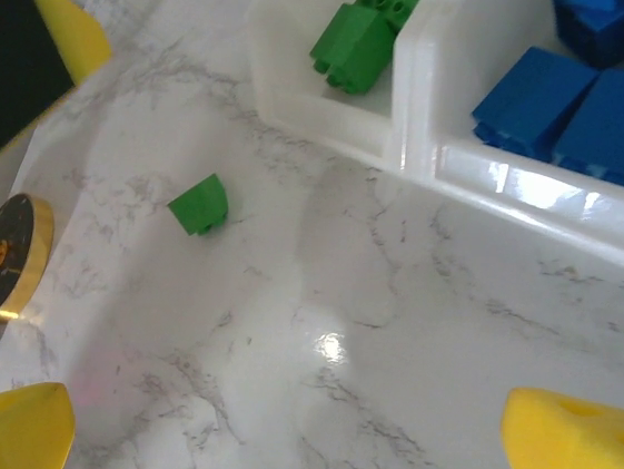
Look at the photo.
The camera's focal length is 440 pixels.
(1) Is the gripper lined up with the blue lego at (523, 116) to within 5cm? Return a boolean.
Solution: False
(2) How far left or right should I steer the arm to line up with the blue brick at (604, 38)?
Solution: 13.3cm right.
(3) How much further along its pointing direction must the tool tip go to reach the level of the blue lego at (523, 116)?
Solution: 12.2cm.
(4) What's the z-distance of the blue brick at (604, 38) from the camera?
Solution: 18.4cm.
